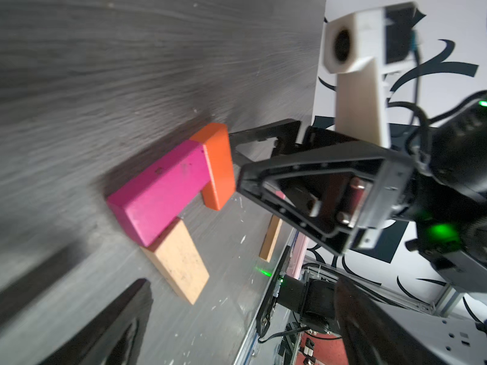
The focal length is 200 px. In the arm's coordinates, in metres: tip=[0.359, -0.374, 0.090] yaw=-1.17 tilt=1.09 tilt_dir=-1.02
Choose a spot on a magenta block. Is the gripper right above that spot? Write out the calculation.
Magenta block: pixel (161, 189)
Where the gripper would land: (161, 255)
Error right in the image ≈ 0.003 m
Error up in the image ≈ 0.038 m
Image right, in the arm's axes = (cos(yaw), sin(yaw)) = (cos(-1.17), sin(-1.17)) = (0.390, -0.921)
Image up, in the arm's axes = (-sin(yaw), cos(yaw)) = (0.921, 0.390)
Move = error right × image right + error up × image up = 0.003 × (0.390, -0.921) + 0.038 × (0.921, 0.390) = (0.036, 0.012) m
New position = tip + move = (0.359, -0.374) + (0.036, 0.012) = (0.395, -0.362) m
Length of the move = √(0.036² + 0.012²) = 0.038 m
Lined up (within 0.02 m)? 0.038 ≥ 0.02, so no
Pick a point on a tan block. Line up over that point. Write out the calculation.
Tan block: pixel (180, 262)
Where the gripper would land: (161, 255)
Error right in the image ≈ 0.015 m
Error up in the image ≈ -0.016 m
Image right, in the arm's axes = (cos(yaw), sin(yaw)) = (cos(-1.17), sin(-1.17)) = (0.390, -0.921)
Image up, in the arm's axes = (-sin(yaw), cos(yaw)) = (0.921, 0.390)
Move = error right × image right + error up × image up = 0.015 × (0.390, -0.921) + (-0.016) × (0.921, 0.390) = (-0.009, -0.020) m
New position = tip + move = (0.359, -0.374) + (-0.009, -0.020) = (0.350, -0.394) m
Length of the move = √((-0.009)² + (-0.020)²) = 0.022 m
Lined up already (within 0.02 m)? 0.022 ≥ 0.02, so no
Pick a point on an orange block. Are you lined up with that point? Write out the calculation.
Orange block: pixel (218, 164)
Where the gripper would land: (161, 255)
Error right in the image ≈ 0.056 m
Error up in the image ≈ 0.037 m
Image right, in the arm's axes = (cos(yaw), sin(yaw)) = (cos(-1.17), sin(-1.17)) = (0.390, -0.921)
Image up, in the arm's axes = (-sin(yaw), cos(yaw)) = (0.921, 0.390)
Move = error right × image right + error up × image up = 0.056 × (0.390, -0.921) + 0.037 × (0.921, 0.390) = (0.056, -0.037) m
New position = tip + move = (0.359, -0.374) + (0.056, -0.037) = (0.415, -0.411) m
Length of the move = √(0.056² + (-0.037)²) = 0.067 m
Lined up (within 0.02 m)? 0.067 ≥ 0.02, so no
